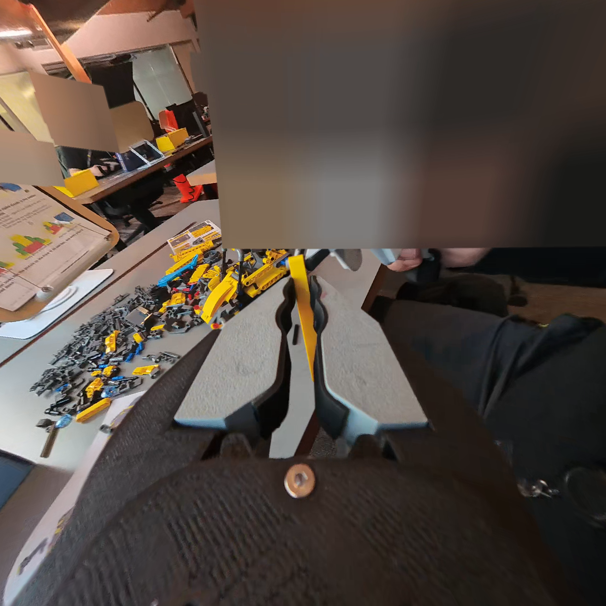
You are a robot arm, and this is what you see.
The spot at 220,276 is at a depth of 37.6 centimetres.
The grey table at pixel 29,423 is at a depth of 33.9 centimetres.
The spot at 174,218 is at a depth of 84.8 centimetres.
The spot at 45,364 is at a depth of 42.9 centimetres.
The spot at 533,468 is at a depth of 18.2 centimetres.
The spot at 259,448 is at a depth of 22.8 centimetres.
Between the spot at 491,338 and the spot at 410,391, the one that comes first in depth is the spot at 410,391.
